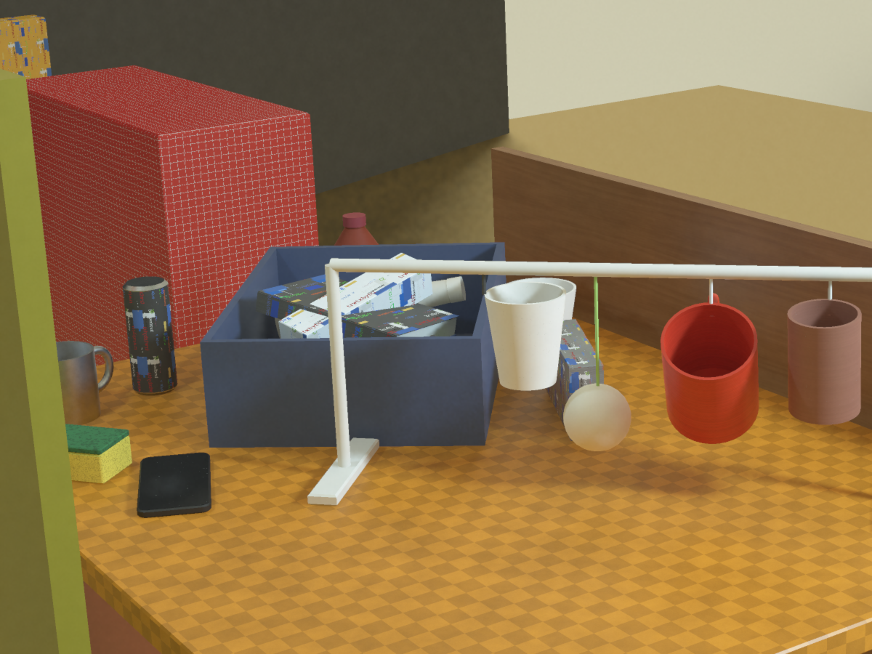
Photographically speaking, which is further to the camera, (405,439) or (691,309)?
(405,439)

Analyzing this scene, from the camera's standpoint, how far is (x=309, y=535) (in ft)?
5.587

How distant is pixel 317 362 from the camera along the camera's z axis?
1899 millimetres

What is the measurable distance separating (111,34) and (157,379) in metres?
3.590

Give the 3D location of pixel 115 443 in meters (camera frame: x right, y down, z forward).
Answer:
(-0.334, 0.122, 1.868)

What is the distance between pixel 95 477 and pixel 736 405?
2.169 feet

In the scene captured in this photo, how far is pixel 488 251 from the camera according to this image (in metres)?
2.249

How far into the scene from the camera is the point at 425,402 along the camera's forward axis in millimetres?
1900

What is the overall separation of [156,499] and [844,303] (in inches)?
27.44

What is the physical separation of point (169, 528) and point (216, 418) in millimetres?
220

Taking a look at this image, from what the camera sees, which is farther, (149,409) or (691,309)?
(149,409)

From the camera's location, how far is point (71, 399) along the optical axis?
6.614ft

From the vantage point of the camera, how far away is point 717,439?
5.663 ft

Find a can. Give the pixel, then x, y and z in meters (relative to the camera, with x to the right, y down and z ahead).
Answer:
[150,335], at (-0.334, 0.010, 2.090)

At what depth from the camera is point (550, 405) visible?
79.57 inches

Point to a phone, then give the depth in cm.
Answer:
[174, 485], 181.7 cm

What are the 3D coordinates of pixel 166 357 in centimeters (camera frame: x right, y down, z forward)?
(-31.7, 3.6, 210.8)

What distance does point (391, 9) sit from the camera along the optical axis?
258.93 inches

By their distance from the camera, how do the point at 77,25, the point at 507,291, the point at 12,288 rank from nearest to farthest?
the point at 12,288 → the point at 507,291 → the point at 77,25
